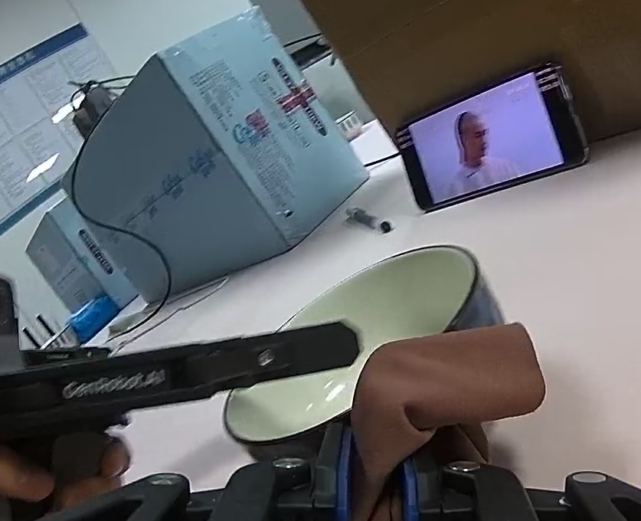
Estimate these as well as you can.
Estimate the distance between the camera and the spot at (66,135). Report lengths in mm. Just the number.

2787

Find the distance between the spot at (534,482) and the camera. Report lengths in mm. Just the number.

166

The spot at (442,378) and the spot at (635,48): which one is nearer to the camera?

spot at (442,378)

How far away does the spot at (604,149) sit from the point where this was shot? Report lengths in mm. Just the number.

364

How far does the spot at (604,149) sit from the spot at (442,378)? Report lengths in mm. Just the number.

320

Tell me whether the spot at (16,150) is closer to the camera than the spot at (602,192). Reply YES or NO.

NO

